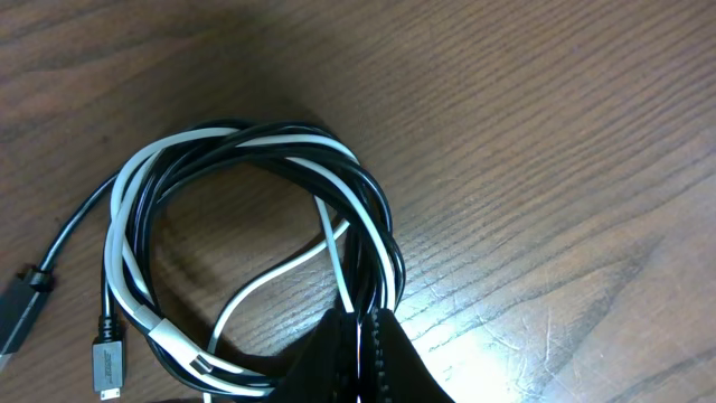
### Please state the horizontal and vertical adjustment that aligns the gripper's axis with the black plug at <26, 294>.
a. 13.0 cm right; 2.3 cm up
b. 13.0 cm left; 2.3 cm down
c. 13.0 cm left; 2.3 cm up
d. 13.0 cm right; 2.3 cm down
b

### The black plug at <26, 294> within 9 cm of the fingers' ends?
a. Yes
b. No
b

